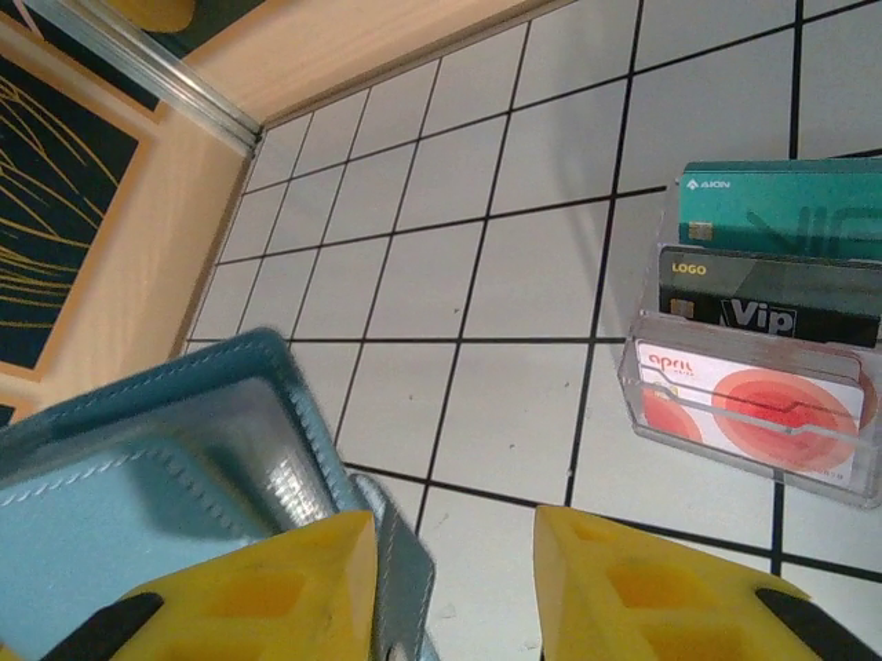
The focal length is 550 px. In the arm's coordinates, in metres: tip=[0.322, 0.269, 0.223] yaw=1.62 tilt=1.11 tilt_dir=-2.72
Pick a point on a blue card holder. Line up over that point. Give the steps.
Blue card holder: pixel (197, 457)
Going straight down, the gripper lands at: (730, 601)
Error right in the picture ≈ -0.027 m
Error up in the picture ≈ 0.010 m
Picture right, in the arm's axes = (cos(yaw), sin(yaw)) = (cos(1.62), sin(1.62)) = (-0.049, 0.999)
Picture up, in the arm's axes = (-sin(yaw), cos(yaw)) = (-0.999, -0.049)
Move = error right × picture right + error up × picture up = -0.027 × (-0.049, 0.999) + 0.010 × (-0.999, -0.049) = (-0.009, -0.027) m
Target = tip + move = (0.322, 0.269) + (-0.009, -0.027) = (0.313, 0.242) m
Length of the move = √((-0.009)² + (-0.027)²) = 0.028 m
Already lined up (within 0.02 m)? 0.028 ≥ 0.02, so no
